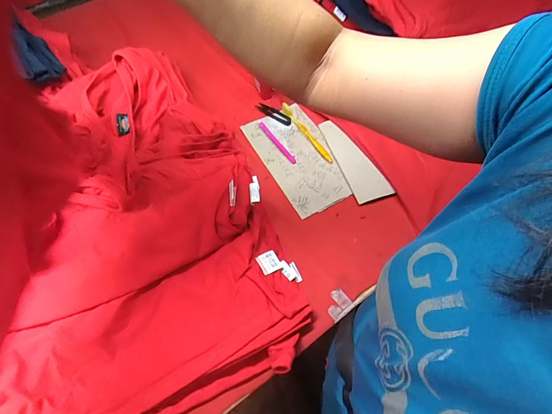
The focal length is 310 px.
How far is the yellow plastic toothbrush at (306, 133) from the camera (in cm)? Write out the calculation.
Edges: (281, 104), (332, 161)
Physical span across the view ≈ 15.6 cm
Span in pixels = √((332 - 281)² + (161 - 104)²) = 76 px
Distance from the camera = focal length · physical span / span in pixels = 310 · 15.6 / 76 = 63.6 cm
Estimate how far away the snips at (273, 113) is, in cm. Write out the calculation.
Edges: (257, 105), (291, 123)
Physical span across the view ≈ 8.3 cm
Span in pixels = √((291 - 257)² + (123 - 105)²) = 38 px
Distance from the camera = focal length · physical span / span in pixels = 310 · 8.3 / 38 = 67.7 cm
